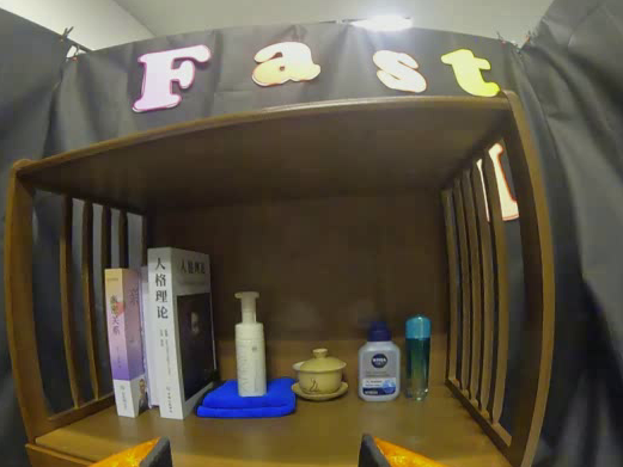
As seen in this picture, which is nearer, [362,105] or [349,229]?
[362,105]

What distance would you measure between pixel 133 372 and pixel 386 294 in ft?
1.393

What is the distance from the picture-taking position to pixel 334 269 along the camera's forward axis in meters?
0.664

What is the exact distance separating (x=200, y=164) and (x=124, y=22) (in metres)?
2.807

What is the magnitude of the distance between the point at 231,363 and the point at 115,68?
4.536 feet

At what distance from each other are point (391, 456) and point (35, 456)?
450 millimetres

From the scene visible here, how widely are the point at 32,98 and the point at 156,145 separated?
119.6 cm

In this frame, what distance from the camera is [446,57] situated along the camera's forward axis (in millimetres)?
1349

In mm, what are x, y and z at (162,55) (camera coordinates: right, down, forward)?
(-559, -843, 1335)

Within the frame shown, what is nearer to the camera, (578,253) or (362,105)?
(362,105)

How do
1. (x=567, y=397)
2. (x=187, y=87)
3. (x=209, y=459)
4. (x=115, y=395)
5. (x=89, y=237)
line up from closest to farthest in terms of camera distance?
(x=209, y=459) → (x=115, y=395) → (x=89, y=237) → (x=567, y=397) → (x=187, y=87)

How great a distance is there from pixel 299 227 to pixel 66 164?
406 millimetres

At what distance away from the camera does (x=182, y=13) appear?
259.8 cm

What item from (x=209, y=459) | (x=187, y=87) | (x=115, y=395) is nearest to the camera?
(x=209, y=459)

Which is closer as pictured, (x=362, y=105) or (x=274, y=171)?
(x=362, y=105)

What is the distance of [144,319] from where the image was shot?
51.1 centimetres

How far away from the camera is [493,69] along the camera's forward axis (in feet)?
4.345

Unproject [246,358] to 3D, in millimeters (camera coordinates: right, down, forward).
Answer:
(-95, 213, 549)

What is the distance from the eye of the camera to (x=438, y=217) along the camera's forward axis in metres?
0.653

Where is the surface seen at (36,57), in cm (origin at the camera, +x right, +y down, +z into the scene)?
(-102.4, -86.0, 110.5)

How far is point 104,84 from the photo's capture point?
49.53 inches

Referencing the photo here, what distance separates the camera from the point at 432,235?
0.650m

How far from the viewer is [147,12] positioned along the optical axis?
2.504 m
